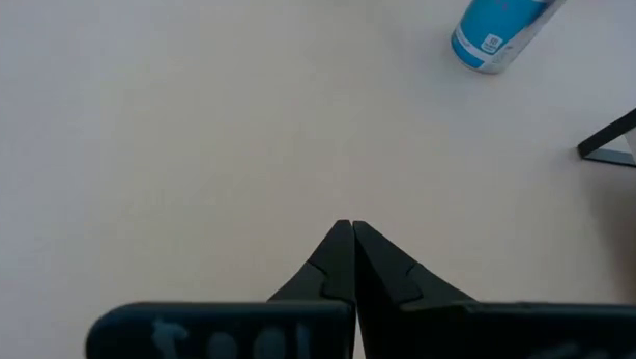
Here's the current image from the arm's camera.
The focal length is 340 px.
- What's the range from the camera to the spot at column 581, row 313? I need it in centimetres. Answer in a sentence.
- The distance from the camera to the spot at column 581, row 313 is 3.4 centimetres.
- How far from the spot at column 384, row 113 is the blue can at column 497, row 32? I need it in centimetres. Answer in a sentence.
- In the real scene, the blue can at column 497, row 32 and the spot at column 384, row 113 are separated by 11.0 centimetres, point to point.
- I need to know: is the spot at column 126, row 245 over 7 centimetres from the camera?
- Yes.
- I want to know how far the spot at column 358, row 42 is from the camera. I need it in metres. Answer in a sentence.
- The spot at column 358, row 42 has a depth from the camera of 0.259 metres.
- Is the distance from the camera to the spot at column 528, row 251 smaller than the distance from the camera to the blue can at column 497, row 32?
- Yes.
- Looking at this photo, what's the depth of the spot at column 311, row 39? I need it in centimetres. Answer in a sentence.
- The range from the camera to the spot at column 311, row 39 is 25.1 centimetres.
